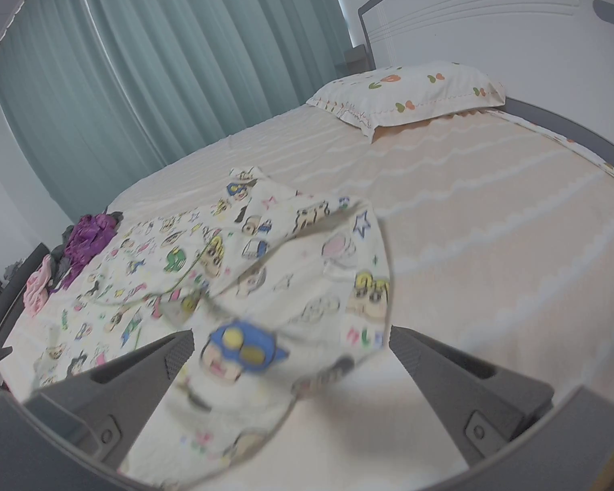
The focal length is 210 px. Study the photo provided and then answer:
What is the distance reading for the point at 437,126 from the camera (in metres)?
0.35

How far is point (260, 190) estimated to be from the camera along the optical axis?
0.883ft

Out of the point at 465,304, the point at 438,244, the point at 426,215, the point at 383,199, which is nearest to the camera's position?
the point at 465,304

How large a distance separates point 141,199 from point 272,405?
0.94m

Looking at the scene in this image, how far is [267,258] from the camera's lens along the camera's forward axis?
22.4 centimetres

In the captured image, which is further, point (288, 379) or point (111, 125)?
point (111, 125)

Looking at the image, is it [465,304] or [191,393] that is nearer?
[191,393]

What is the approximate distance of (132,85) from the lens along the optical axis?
3.022 feet

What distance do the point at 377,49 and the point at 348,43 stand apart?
0.51m

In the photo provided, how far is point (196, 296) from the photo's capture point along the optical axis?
198 millimetres

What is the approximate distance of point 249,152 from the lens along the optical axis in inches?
23.66

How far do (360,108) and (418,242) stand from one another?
0.36 m

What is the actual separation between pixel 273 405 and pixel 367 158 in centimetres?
34.7

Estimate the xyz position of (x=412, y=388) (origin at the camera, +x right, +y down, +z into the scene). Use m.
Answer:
(0.066, 0.089, 0.108)

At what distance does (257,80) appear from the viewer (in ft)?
3.68

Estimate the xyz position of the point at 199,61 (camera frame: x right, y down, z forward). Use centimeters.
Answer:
(-69.4, -121.5, 95.4)

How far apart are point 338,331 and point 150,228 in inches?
18.19

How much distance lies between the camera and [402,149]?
320 millimetres

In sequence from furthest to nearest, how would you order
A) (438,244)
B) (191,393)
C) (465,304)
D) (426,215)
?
1. (426,215)
2. (438,244)
3. (465,304)
4. (191,393)

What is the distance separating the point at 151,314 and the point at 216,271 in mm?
91

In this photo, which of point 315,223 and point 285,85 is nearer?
point 315,223

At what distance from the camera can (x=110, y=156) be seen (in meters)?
1.21

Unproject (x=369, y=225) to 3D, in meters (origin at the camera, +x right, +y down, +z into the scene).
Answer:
(0.061, -0.019, 0.196)
